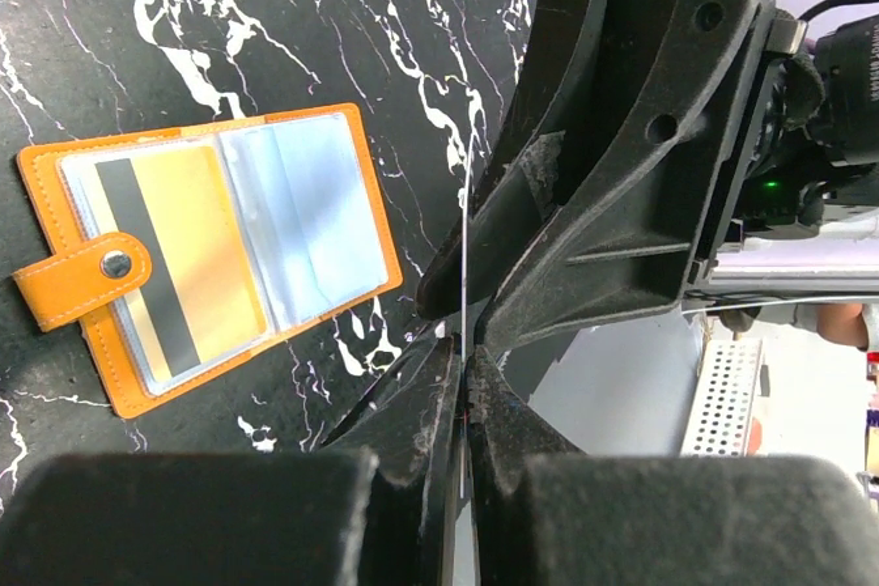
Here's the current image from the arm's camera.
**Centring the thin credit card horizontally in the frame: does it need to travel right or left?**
right

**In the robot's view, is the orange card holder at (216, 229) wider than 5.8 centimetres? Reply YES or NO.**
YES

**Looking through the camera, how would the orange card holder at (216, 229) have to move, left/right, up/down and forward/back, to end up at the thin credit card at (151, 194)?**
left 1.6 centimetres, up 1.2 centimetres, back 2.2 centimetres

